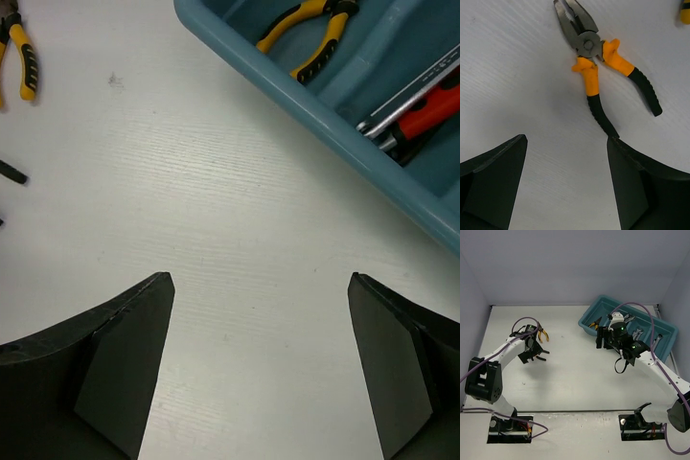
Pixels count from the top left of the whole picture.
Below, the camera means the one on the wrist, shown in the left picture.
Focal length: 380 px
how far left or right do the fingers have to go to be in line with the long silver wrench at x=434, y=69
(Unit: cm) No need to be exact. 13 centimeters to the right or so.
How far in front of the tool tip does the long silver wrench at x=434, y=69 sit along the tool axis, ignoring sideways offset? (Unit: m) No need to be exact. Around 0.20 meters forward.
